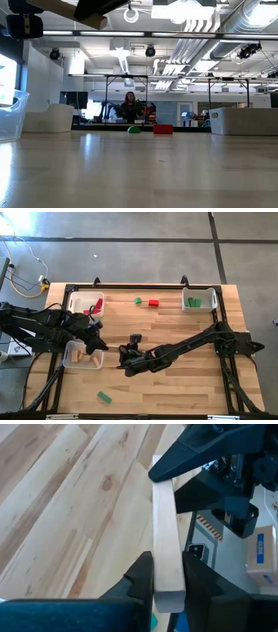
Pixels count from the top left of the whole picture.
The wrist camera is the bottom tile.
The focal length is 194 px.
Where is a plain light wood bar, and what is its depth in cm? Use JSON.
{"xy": [162, 521], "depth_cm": 11.4}
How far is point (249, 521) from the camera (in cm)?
19.2
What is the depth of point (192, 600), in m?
0.075
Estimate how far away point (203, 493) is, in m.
0.175
